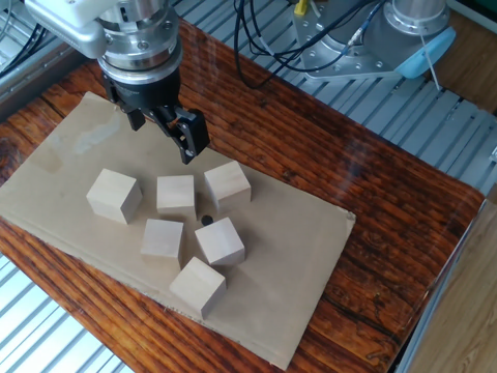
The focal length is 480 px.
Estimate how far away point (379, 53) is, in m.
0.916
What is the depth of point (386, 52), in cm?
89.7
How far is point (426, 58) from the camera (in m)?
0.858
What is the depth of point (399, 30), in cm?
83.6
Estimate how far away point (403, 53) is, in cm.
87.0
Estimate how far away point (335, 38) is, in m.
0.991
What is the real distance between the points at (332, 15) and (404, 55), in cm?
17.8
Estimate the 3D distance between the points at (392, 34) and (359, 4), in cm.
9.9
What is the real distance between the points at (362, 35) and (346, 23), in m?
0.044
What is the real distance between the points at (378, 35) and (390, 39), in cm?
3.5
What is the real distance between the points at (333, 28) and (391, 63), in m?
0.150
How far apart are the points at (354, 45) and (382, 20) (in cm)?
12.0
